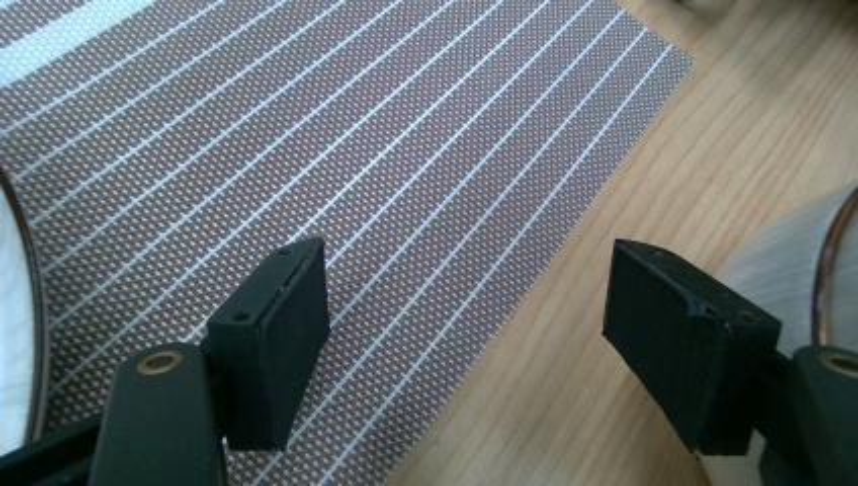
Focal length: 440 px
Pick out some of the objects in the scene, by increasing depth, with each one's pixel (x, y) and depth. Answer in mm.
white plate: [23, 333]; 85 mm
white ceramic bowl: [802, 268]; 89 mm
striped woven placemat: [442, 152]; 148 mm

